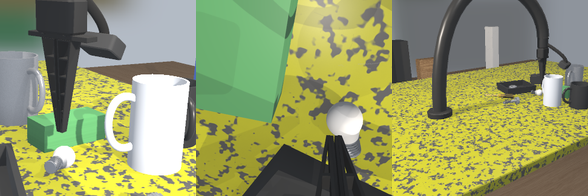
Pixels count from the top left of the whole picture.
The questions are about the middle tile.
Relative to the end effector, the bulb falls on the right.
The bulb lies ahead of the gripper tips, along the gripper axis, by 17mm.
To be in line with the block at column 238, row 55, the fingertips should slide 51mm to the left.
Counting only the direction the gripper points, the block at column 238, row 55 is ahead of the jaw tips by 7mm.
